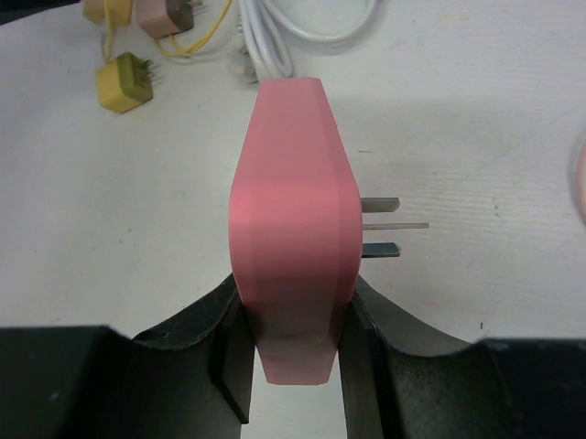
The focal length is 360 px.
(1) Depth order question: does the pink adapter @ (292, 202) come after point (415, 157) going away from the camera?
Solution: No
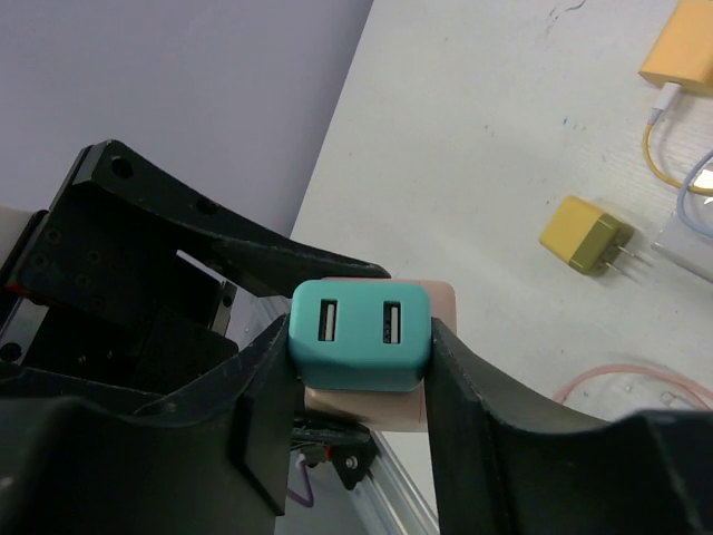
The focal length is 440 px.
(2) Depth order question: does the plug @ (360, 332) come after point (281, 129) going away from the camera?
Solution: No
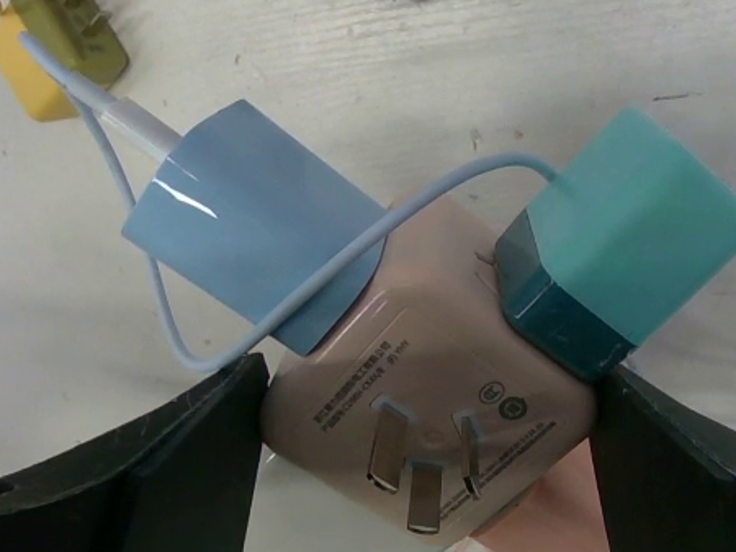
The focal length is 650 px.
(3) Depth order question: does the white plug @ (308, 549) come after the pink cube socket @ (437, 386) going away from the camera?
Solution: Yes
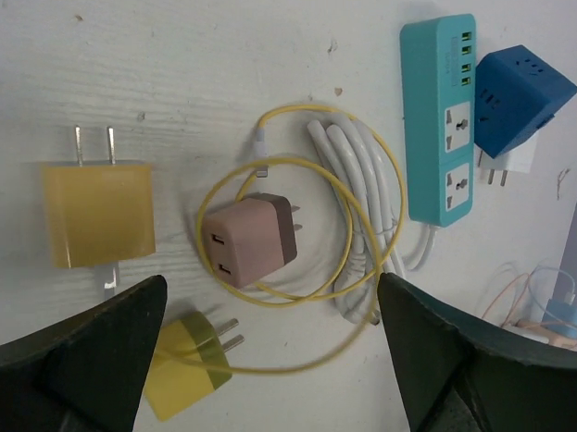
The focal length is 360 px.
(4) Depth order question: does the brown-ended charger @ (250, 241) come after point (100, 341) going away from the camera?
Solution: Yes
